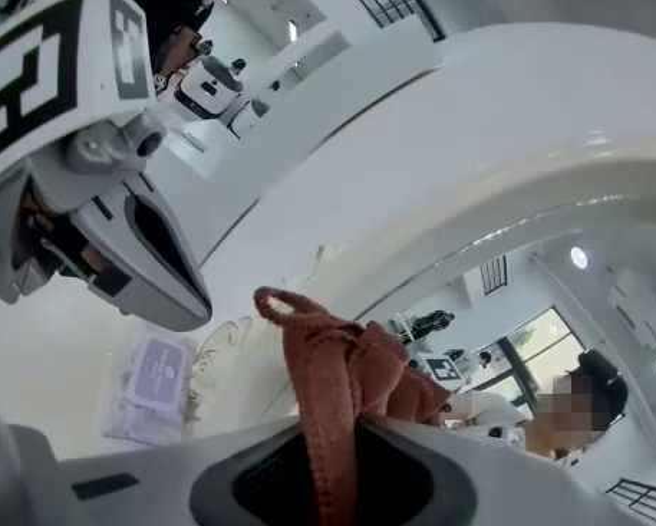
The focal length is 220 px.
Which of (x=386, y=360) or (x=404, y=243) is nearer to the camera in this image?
(x=386, y=360)

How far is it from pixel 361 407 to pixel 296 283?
17.3 cm

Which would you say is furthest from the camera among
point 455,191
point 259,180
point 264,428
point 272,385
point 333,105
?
point 259,180

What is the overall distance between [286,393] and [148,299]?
14.4cm

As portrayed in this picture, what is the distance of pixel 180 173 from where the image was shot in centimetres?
94.7

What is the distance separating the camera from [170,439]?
0.632 feet

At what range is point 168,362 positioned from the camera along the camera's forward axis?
0.241m

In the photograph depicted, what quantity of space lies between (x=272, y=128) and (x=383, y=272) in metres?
0.958

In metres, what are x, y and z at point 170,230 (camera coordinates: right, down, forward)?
(-0.103, -0.024, 0.128)

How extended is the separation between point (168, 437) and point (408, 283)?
34.6 cm

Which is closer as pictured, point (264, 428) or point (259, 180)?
point (264, 428)

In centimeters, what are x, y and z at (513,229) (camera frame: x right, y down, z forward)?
(13.7, -3.1, 13.3)

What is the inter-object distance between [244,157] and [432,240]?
100.6cm

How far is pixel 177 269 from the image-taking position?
126mm

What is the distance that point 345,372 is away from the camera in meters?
0.087

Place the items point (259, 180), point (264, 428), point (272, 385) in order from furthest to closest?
point (259, 180) > point (272, 385) > point (264, 428)

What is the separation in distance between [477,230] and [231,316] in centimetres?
35.1

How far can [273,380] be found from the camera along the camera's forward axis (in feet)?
0.583

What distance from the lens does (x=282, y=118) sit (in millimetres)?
849

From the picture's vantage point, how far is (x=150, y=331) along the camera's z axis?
247 mm

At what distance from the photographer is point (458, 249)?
0.490 ft

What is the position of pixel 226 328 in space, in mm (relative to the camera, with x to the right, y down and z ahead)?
(-146, 89, 285)

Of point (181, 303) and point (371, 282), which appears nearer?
point (181, 303)
